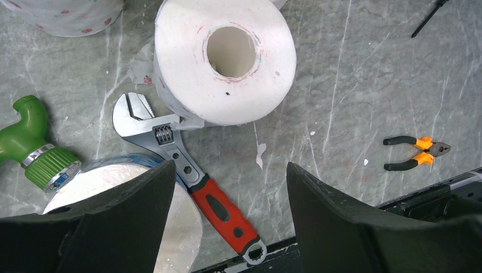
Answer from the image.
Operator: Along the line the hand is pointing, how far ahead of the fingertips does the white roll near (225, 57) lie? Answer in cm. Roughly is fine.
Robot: Roughly 9 centimeters ahead of the tips.
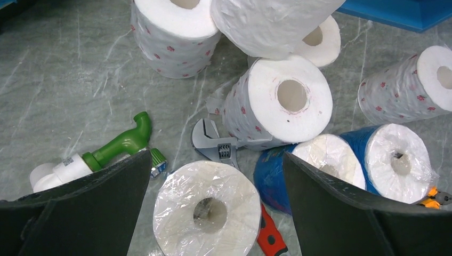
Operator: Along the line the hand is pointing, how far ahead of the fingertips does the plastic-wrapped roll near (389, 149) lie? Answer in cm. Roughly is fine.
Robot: Roughly 9 centimeters ahead of the tips.
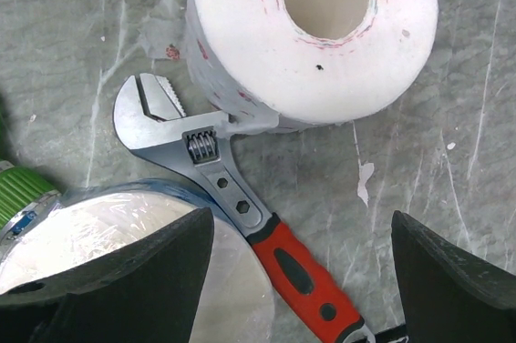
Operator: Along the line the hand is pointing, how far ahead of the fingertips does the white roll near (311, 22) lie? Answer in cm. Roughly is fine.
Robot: Roughly 7 centimeters ahead of the tips.
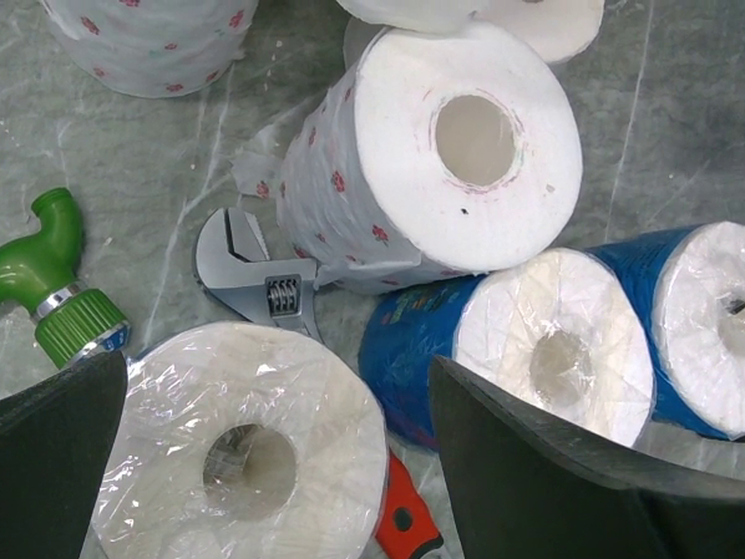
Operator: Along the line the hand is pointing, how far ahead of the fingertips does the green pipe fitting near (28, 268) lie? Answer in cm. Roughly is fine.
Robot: Roughly 9 centimeters ahead of the tips.
